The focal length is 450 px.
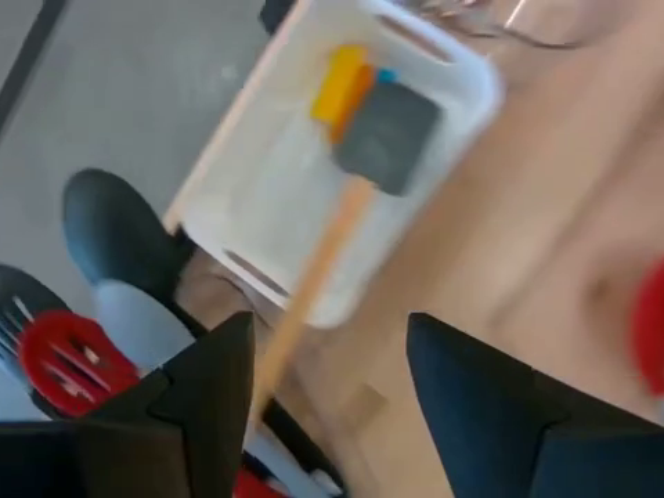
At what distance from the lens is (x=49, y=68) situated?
135.0 cm

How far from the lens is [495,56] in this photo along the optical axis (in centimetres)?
35.1

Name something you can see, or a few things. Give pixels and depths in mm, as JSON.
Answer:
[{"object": "tray", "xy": [259, 180], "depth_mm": 376}, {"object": "grey spatula", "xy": [378, 145], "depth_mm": 338}]

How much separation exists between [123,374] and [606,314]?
0.345 m

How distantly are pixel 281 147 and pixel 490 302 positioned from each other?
20.7cm

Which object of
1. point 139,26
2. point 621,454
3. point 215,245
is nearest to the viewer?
point 621,454

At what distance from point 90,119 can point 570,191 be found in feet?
4.602

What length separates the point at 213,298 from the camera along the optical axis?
39.3cm

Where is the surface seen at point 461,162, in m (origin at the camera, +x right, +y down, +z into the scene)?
(0.099, -0.067, 0.357)

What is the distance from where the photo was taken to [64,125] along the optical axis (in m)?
1.348

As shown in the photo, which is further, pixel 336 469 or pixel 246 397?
pixel 336 469

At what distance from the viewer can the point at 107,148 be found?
4.354ft

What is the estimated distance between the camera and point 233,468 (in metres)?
0.085

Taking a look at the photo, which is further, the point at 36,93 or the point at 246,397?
the point at 36,93

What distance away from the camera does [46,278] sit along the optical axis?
54.23 inches

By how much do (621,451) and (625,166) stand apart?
352mm

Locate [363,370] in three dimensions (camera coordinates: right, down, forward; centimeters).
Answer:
(2.5, 10.0, 37.3)

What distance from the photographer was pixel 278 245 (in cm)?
37.3
